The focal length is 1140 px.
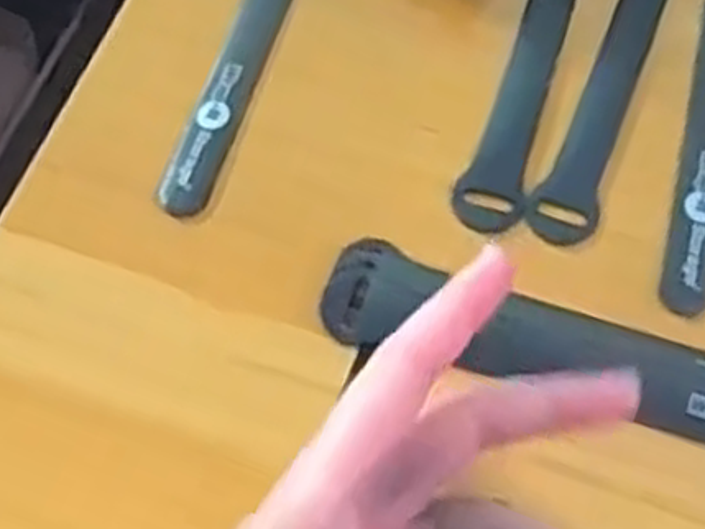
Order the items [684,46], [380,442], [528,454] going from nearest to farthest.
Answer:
1. [380,442]
2. [528,454]
3. [684,46]

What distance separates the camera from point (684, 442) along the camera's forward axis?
391mm

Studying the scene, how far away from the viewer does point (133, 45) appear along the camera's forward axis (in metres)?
0.478

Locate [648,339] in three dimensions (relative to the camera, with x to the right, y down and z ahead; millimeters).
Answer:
(107, 27, 405)

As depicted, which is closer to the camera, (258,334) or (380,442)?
(380,442)

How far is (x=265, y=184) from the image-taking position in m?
0.458

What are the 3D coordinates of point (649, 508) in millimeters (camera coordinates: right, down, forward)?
(102, 84, 389)

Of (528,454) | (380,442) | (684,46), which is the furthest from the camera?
(684,46)

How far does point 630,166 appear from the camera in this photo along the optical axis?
43.1cm

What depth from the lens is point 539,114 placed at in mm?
447

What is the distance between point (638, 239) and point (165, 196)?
183 mm

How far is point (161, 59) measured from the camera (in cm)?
47.1

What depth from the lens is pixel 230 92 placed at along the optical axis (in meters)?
0.468

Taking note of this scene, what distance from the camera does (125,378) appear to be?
1.462 ft

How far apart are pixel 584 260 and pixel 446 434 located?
137 millimetres

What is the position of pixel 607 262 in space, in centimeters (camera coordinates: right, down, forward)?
(9.4, -0.1, 41.5)

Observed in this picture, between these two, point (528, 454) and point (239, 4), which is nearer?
point (528, 454)

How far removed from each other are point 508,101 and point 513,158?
2.7 centimetres

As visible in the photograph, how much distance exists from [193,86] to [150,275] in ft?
0.261

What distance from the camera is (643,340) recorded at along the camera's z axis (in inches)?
15.92

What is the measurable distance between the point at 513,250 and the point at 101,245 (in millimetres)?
156

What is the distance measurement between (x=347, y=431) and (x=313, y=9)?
25.4 centimetres
